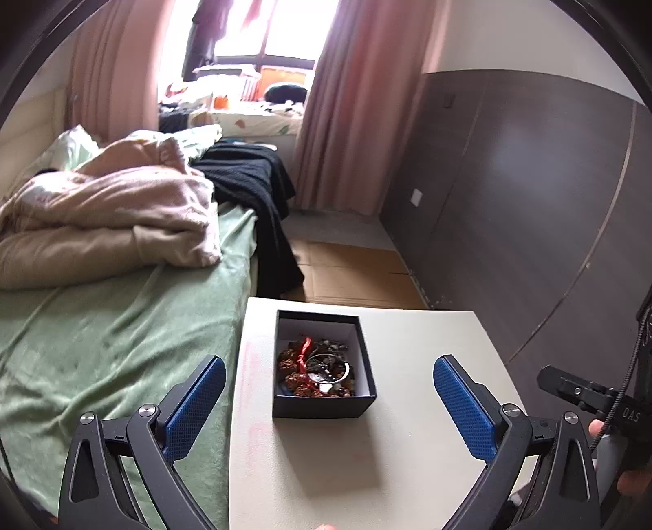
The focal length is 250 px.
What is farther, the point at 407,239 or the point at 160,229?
the point at 407,239

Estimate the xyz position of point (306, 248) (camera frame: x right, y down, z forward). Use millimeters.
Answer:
(-115, -186, 1321)

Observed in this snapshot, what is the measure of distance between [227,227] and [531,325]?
2.886 ft

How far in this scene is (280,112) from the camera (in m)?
1.29

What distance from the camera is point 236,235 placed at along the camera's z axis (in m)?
0.51

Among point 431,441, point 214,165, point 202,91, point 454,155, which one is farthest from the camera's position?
point 202,91

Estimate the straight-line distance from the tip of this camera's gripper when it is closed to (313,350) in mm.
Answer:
166

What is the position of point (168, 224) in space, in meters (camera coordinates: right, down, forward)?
(-0.278, -0.102, 0.365)

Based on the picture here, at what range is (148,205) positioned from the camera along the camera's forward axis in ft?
1.17

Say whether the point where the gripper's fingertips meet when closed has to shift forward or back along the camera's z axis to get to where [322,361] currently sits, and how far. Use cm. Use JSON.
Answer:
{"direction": "forward", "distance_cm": 15.5}

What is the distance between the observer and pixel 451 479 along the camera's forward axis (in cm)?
20.1

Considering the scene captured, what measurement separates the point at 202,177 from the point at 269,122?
1.12 meters

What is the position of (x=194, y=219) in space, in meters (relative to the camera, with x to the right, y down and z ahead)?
(-0.242, -0.115, 0.399)

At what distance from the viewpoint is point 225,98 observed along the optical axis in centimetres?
135.8

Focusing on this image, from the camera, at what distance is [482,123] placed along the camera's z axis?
0.74m

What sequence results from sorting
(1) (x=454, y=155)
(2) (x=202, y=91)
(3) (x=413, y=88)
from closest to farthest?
(1) (x=454, y=155) < (3) (x=413, y=88) < (2) (x=202, y=91)

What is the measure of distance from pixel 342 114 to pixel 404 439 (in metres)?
1.54

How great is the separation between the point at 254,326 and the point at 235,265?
0.16m

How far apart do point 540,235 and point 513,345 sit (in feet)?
1.17

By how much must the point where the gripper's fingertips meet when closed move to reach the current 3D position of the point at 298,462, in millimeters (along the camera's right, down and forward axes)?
(-29, 145, 75)

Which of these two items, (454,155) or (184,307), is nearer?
(184,307)

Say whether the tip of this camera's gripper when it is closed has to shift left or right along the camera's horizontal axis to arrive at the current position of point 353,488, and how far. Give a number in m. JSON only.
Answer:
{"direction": "right", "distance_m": 0.027}

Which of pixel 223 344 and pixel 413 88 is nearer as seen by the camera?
pixel 223 344

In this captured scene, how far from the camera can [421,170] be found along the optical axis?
1233 mm

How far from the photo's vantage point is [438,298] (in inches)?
42.22

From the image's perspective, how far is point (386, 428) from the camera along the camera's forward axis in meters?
0.25

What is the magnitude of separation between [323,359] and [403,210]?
1.35 metres
